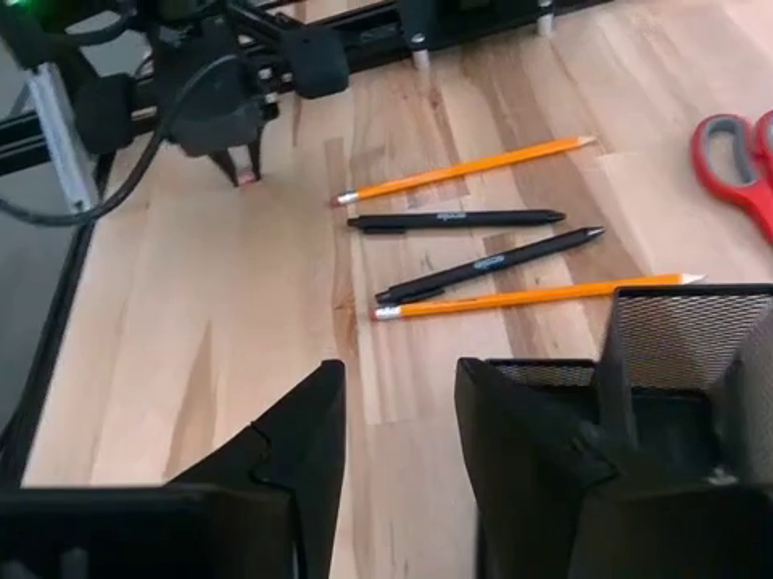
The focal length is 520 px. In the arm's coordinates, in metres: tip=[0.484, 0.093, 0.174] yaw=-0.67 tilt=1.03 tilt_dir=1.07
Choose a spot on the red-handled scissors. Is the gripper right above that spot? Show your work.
Red-handled scissors: at (768, 192)
Going straight down, the gripper lands at: (484, 548)
Gap right in the image ≈ 0.187 m
Gap up in the image ≈ 0.173 m
Image right, in the arm's axes = (cos(yaw), sin(yaw)) = (cos(-0.67), sin(-0.67)) = (0.784, -0.621)
Image up, in the arm's axes = (-sin(yaw), cos(yaw)) = (0.621, 0.784)
Move = gap right × image right + gap up × image up = 0.187 × (0.784, -0.621) + 0.173 × (0.621, 0.784) = (0.254, 0.020) m
New position = tip + move = (0.484, 0.093) + (0.254, 0.020) = (0.738, 0.113) m
Distance to move = √(0.254² + 0.020²) = 0.255 m
Lined up (within 0.02 m)? 0.255 ≥ 0.02, so no
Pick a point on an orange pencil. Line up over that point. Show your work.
Orange pencil: at (561, 145)
Going straight down, the gripper lands at: (484, 548)
Gap right in the image ≈ 0.090 m
Gap up in the image ≈ 0.251 m
Image right, in the arm's axes = (cos(yaw), sin(yaw)) = (cos(-0.67), sin(-0.67)) = (0.784, -0.621)
Image up, in the arm's axes = (-sin(yaw), cos(yaw)) = (0.621, 0.784)
Move = gap right × image right + gap up × image up = 0.090 × (0.784, -0.621) + 0.251 × (0.621, 0.784) = (0.226, 0.141) m
New position = tip + move = (0.484, 0.093) + (0.226, 0.141) = (0.710, 0.234) m
Distance to move = √(0.226² + 0.141²) = 0.266 m
Lined up before the move (within 0.02 m)? 0.266 ≥ 0.02, so no
